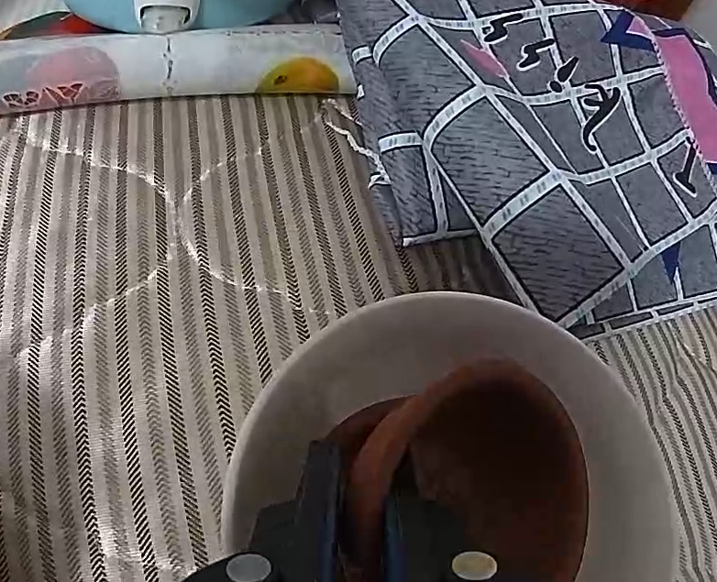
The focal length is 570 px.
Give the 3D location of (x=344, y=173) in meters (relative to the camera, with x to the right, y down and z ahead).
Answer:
(-0.006, -0.052, 0.247)

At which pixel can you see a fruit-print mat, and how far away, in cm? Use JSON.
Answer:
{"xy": [44, 82], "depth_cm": 20.6}

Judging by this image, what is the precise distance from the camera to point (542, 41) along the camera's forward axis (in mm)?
244

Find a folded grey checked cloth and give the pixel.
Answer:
(557, 137)

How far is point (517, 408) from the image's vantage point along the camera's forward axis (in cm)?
12.7

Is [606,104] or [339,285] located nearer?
[339,285]

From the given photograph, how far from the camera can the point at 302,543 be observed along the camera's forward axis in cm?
8.2

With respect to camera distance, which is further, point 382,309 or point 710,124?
point 710,124

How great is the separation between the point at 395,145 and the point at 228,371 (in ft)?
0.366

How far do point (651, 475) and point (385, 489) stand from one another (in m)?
0.091

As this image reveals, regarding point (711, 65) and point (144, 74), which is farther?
point (711, 65)

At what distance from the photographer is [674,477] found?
20.9 centimetres

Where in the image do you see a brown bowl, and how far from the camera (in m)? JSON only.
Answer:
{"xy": [502, 466], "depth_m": 0.131}

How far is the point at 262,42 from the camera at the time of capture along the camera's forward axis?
23.8 centimetres

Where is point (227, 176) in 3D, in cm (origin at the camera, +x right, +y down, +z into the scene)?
(-5.5, -4.8, 22.9)

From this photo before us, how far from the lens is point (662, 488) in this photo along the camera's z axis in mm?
137

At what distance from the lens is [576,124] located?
0.247 m

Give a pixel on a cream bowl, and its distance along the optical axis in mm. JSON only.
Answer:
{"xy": [622, 411], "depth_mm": 148}

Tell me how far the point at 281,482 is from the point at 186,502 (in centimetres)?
5.5

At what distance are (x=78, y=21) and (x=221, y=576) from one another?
0.982 ft

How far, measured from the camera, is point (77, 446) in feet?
0.519
